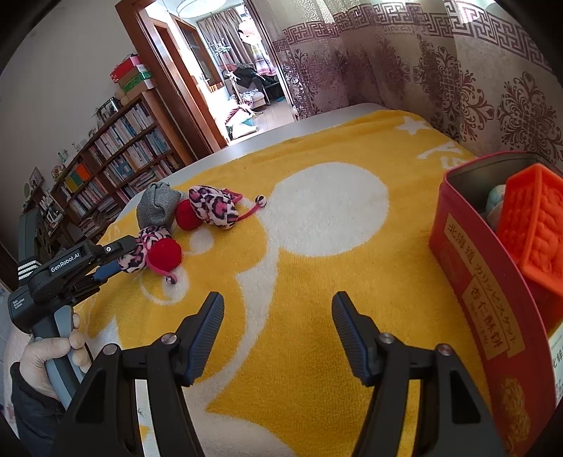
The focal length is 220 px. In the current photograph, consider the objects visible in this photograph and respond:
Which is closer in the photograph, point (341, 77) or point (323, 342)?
point (323, 342)

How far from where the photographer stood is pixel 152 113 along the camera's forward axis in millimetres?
1140

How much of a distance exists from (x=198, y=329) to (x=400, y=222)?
170mm

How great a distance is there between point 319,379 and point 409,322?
0.07 metres

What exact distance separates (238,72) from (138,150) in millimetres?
3351

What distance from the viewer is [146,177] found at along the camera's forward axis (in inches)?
60.04

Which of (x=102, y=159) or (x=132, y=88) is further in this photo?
(x=102, y=159)

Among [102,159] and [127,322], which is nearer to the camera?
[127,322]

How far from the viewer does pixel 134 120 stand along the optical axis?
1.17 m

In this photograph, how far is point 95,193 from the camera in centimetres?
149.6

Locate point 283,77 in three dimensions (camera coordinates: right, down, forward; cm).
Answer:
(4.1, -107.7, 114.2)

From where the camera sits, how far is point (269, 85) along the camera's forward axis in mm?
3530

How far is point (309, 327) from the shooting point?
0.442 feet

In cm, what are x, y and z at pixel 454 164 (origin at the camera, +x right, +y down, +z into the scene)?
(21.2, -9.0, 18.1)

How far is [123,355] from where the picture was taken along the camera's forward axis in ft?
0.21

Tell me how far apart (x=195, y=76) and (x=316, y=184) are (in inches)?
117.57

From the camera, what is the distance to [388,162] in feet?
0.75
